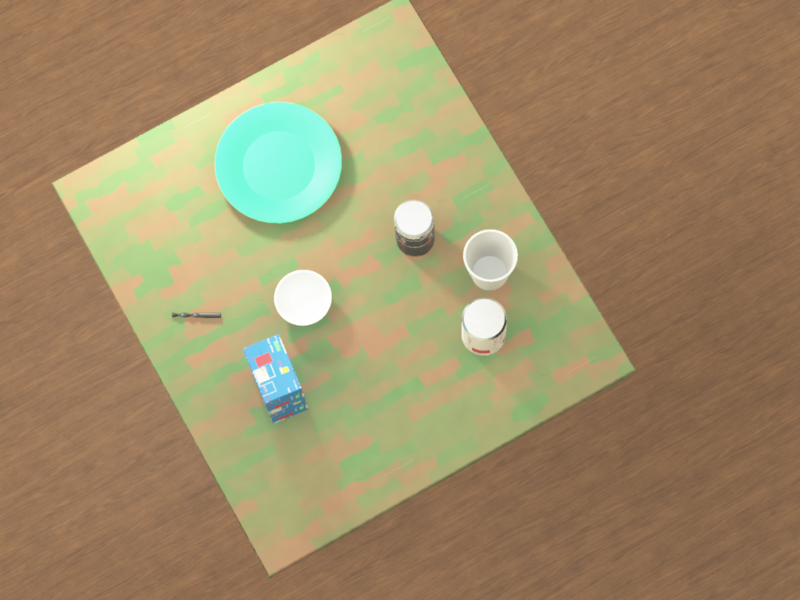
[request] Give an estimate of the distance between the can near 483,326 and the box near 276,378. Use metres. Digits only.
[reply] 0.35
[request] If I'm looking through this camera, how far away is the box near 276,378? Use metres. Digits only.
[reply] 3.64
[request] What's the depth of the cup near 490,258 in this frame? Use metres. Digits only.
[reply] 3.85
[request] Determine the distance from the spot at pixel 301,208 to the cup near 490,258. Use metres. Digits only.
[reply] 0.33
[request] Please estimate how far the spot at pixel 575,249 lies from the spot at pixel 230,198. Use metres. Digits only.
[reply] 1.14
